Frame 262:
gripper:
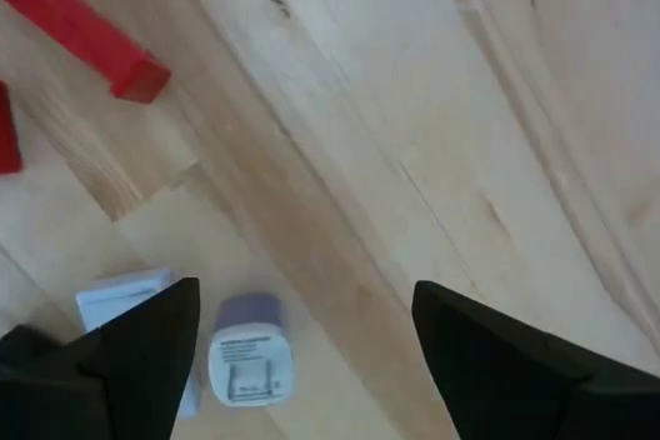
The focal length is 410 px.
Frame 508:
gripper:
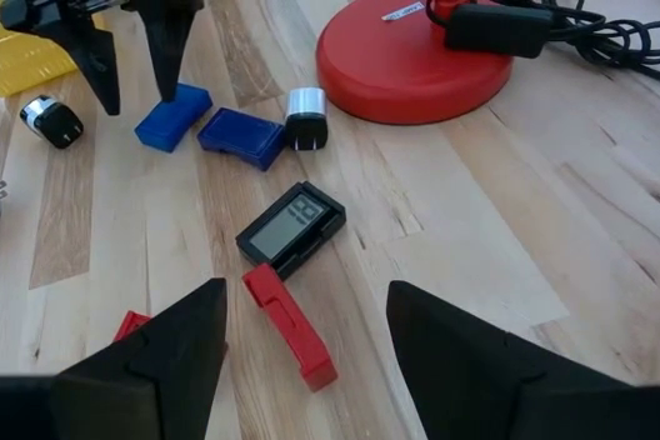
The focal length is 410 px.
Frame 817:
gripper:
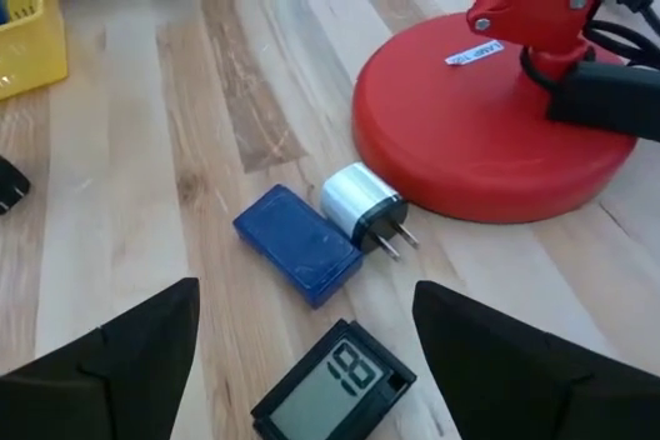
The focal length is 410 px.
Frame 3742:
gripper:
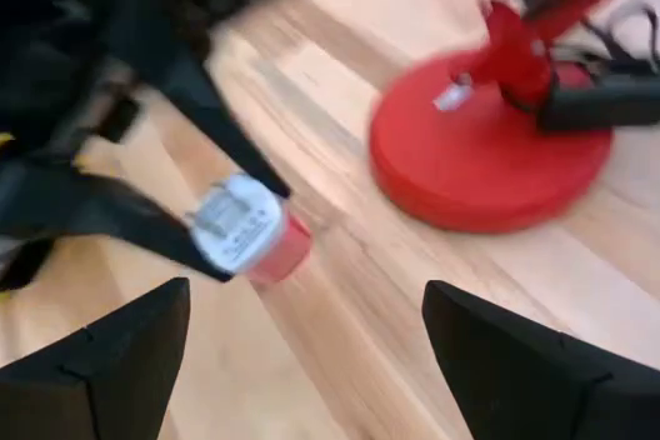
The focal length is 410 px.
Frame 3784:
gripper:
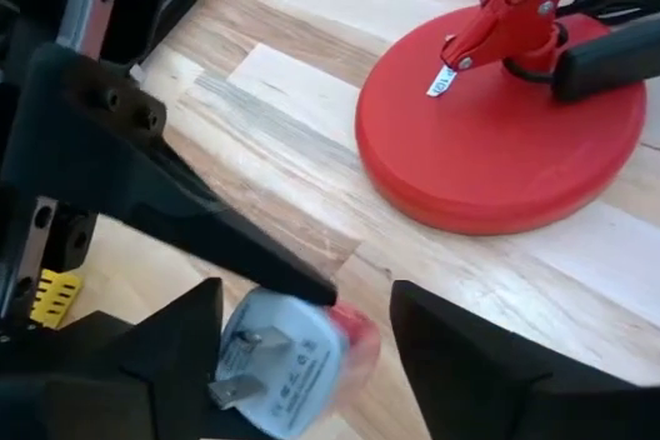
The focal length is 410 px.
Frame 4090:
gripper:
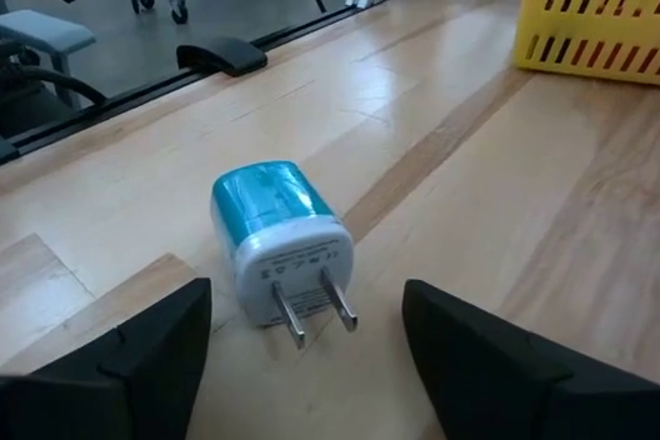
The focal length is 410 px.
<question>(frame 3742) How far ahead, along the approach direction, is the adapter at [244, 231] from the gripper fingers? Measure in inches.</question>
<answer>1.1 inches.</answer>
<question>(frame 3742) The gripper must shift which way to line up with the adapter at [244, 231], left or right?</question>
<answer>Left.</answer>
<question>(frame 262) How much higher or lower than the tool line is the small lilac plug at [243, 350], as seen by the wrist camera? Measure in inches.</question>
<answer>Down by 1.4 inches.</answer>
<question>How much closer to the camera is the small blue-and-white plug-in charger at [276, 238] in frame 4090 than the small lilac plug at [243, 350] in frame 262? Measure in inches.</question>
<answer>2.1 inches.</answer>
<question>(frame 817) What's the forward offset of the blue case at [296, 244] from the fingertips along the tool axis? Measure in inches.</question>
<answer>3.6 inches.</answer>
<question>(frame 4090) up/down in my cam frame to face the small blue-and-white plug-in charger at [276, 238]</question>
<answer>Up.</answer>
